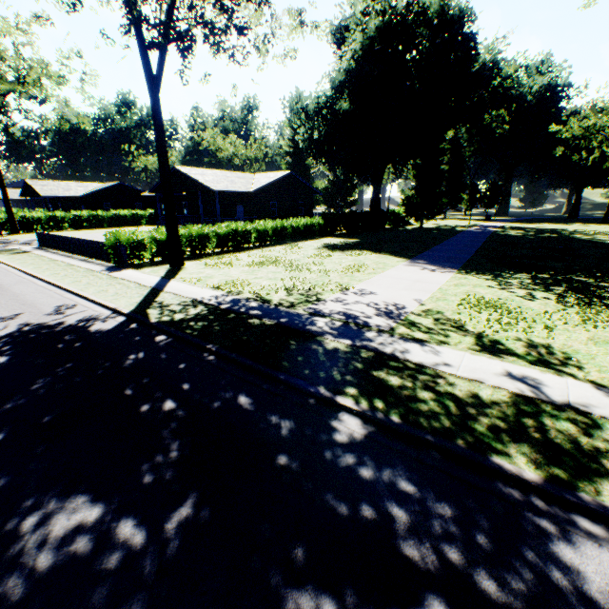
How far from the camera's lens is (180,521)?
339 cm

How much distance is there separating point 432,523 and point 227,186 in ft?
97.2

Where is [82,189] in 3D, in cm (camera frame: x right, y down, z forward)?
(-3464, -1787, 4747)

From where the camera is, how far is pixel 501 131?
194ft

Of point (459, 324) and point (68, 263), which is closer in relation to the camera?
point (459, 324)

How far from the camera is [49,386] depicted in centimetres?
591

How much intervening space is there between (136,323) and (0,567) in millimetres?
6776

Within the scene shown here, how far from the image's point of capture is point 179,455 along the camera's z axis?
169 inches

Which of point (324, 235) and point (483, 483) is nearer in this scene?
point (483, 483)

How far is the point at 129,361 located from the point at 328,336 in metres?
4.70

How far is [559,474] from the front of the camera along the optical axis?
3.85 metres

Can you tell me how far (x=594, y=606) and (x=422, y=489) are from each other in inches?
62.3

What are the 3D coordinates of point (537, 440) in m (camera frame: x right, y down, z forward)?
(3.36, 1.96, 4.40)

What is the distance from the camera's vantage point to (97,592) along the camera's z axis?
2781mm

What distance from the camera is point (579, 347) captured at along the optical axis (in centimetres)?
740

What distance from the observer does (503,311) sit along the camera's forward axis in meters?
9.72

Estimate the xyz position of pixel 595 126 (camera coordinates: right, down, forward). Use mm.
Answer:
(40873, -25085, 42812)

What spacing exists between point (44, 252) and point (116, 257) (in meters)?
9.39

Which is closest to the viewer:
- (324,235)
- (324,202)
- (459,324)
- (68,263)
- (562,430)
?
(562,430)

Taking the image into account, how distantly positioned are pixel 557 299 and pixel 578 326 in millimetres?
2847

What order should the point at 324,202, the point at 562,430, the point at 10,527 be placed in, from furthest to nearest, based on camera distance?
the point at 324,202
the point at 562,430
the point at 10,527

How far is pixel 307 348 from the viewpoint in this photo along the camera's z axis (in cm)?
719

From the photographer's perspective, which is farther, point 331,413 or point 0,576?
point 331,413
